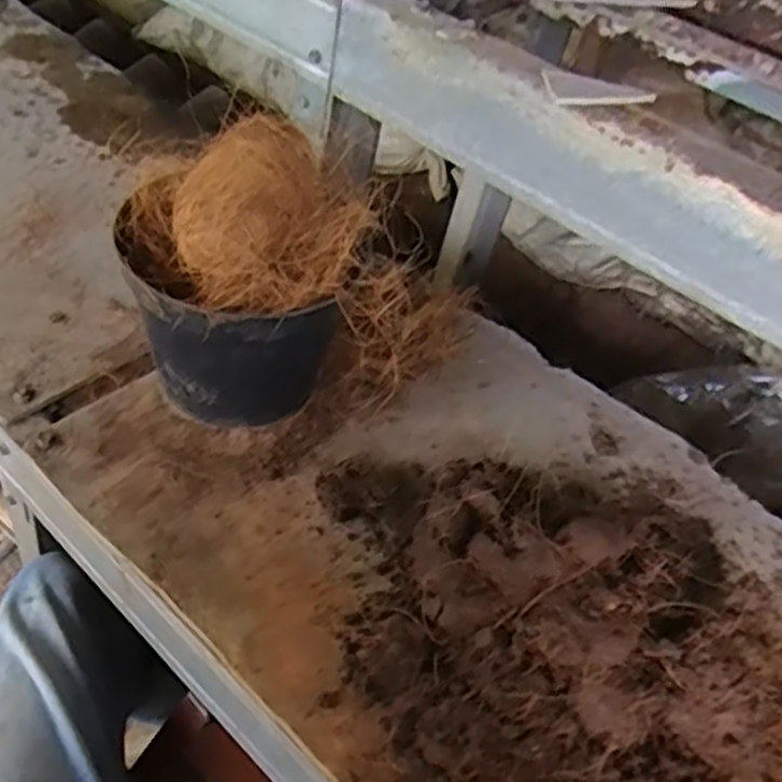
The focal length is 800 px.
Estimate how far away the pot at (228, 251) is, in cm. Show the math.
Opposite edges: (255, 112), (255, 426)
Actual size ~ 21.8 cm
Size in pixels = 426 - 112 = 314 px
Depth = focal length * actual size / size in pixels = 800 * 21.8 / 314 = 55.5 cm
